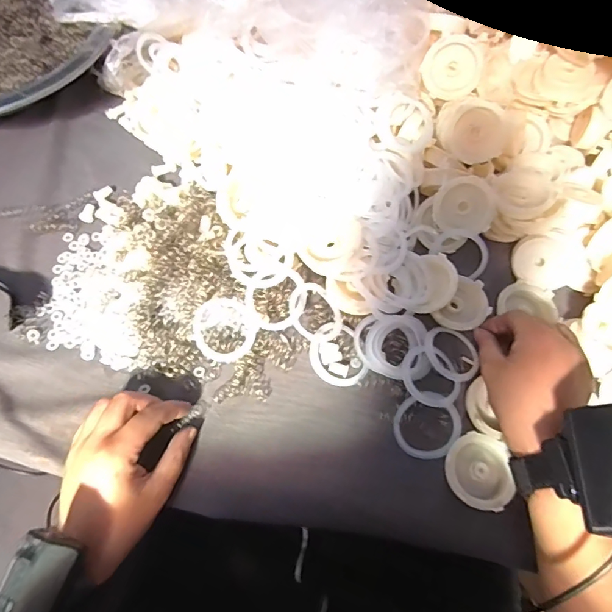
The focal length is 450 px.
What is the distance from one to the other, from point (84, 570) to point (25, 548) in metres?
0.039

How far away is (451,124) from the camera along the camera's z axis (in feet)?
1.397

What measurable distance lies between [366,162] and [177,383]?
0.830 ft

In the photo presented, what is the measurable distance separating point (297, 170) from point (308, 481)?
27.0 centimetres

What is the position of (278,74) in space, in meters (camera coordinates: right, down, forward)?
(-0.027, -0.224, 0.437)

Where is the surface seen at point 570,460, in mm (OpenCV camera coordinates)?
(156, 91, 266)

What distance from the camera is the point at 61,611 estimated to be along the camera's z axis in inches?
10.28

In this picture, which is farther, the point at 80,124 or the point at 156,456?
the point at 80,124

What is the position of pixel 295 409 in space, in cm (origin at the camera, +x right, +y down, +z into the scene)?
(-0.9, 8.4, 36.4)

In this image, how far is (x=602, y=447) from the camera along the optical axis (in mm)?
258

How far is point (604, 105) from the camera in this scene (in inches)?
17.13

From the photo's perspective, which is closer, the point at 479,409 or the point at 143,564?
the point at 479,409

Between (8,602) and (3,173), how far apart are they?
37.9 cm

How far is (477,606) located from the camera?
1.417ft

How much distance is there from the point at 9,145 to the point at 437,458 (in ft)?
1.661

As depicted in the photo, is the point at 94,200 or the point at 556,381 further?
the point at 94,200

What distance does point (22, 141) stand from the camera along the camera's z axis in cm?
46.6

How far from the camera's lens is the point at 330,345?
385 millimetres

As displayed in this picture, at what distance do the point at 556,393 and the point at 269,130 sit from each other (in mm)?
325

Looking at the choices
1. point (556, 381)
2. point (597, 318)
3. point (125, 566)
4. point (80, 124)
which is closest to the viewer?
point (556, 381)

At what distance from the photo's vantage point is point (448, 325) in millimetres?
401

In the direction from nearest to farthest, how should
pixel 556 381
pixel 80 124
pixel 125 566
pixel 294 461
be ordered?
pixel 556 381 → pixel 294 461 → pixel 125 566 → pixel 80 124

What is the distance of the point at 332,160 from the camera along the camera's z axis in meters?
0.413
